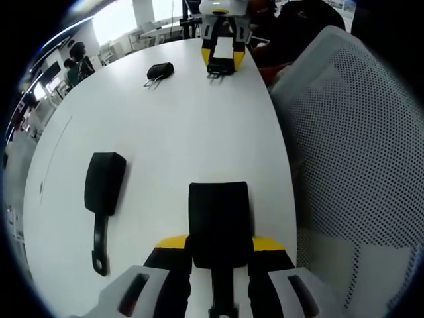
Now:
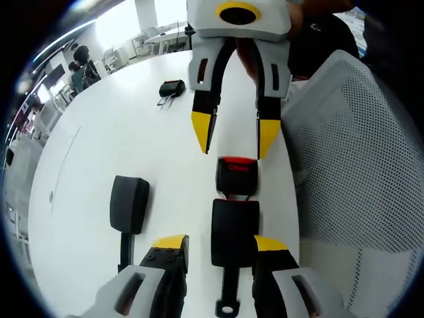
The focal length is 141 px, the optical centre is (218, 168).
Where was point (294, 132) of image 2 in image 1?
[286, 110]
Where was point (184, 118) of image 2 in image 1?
[170, 98]
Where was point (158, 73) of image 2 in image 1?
[149, 61]
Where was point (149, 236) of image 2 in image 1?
[122, 218]
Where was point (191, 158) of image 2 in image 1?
[172, 134]
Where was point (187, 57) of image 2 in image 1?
[180, 45]
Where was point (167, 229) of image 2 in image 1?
[141, 210]
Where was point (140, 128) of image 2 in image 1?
[125, 109]
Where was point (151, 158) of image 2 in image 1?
[132, 136]
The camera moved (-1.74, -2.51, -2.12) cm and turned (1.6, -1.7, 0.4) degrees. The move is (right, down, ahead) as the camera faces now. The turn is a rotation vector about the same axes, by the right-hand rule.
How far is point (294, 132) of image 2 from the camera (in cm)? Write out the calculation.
In image 1: (286, 110)
Lens distortion: too large to triangulate
Depth ≈ 20.9 cm
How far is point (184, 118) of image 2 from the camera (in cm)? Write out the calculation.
In image 1: (170, 98)
Lens distortion: too large to triangulate
Depth ≈ 23.5 cm
